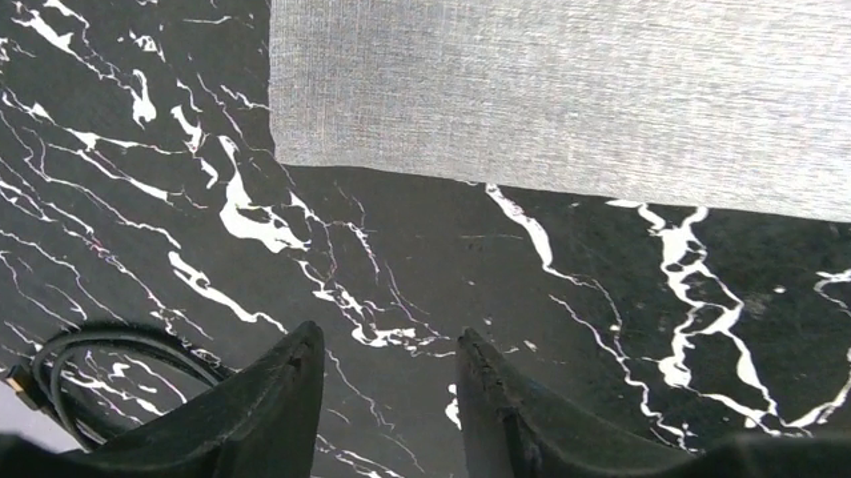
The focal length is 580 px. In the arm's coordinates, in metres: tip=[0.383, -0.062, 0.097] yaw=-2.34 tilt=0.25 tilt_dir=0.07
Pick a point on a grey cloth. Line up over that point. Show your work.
Grey cloth: pixel (729, 73)
Spot straight below the gripper: (431, 169)
Gap right in the picture ~ 0.088 m
Gap up in the picture ~ 0.043 m
Picture right, in the arm's axes = (cos(yaw), sin(yaw)) = (cos(-2.34), sin(-2.34)) = (-0.696, -0.718)
Picture up, in the arm's axes = (-sin(yaw), cos(yaw)) = (0.718, -0.696)
Move = gap right * picture right + gap up * picture up = 0.088 * (-0.696, -0.718) + 0.043 * (0.718, -0.696) = (-0.030, -0.093) m
New position = tip + move = (0.383, -0.062) + (-0.030, -0.093) = (0.353, -0.155) m
Distance to move = sqrt((-0.030)**2 + (-0.093)**2) = 0.098 m
Already lined up (within 0.02 m)? 0.098 >= 0.02, so no
